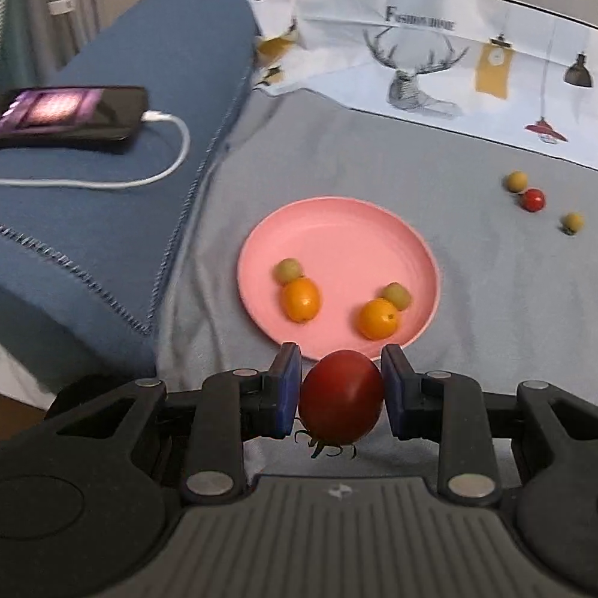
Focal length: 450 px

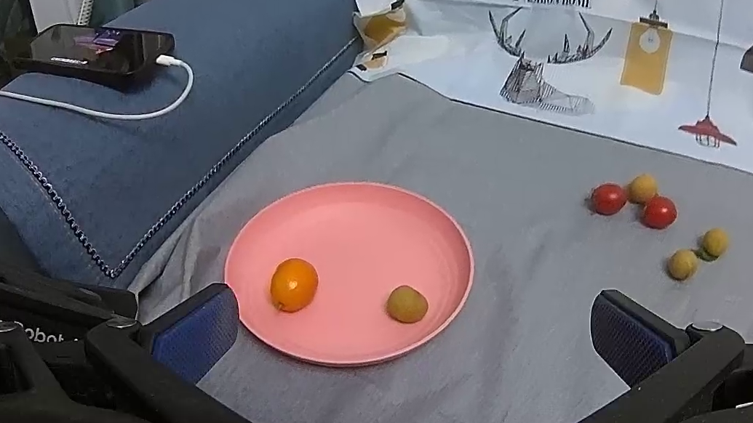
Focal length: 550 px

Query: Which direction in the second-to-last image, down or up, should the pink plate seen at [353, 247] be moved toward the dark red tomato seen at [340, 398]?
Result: down
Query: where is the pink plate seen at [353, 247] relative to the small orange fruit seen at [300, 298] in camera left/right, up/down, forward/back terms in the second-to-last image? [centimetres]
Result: right: 5.0 centimeters, up: 4.7 centimeters, forward: 7.4 centimeters
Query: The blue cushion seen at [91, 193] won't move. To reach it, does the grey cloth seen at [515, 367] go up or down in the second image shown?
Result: up
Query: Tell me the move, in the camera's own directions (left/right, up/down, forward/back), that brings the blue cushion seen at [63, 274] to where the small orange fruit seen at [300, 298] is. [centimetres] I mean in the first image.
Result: right: 15.3 centimeters, down: 2.9 centimeters, forward: 14.1 centimeters
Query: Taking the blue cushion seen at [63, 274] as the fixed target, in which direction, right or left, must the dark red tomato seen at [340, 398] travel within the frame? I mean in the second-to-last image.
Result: left
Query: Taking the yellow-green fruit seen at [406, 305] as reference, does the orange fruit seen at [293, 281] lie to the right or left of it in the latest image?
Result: left
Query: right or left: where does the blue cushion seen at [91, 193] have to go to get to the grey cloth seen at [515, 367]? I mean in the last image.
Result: right
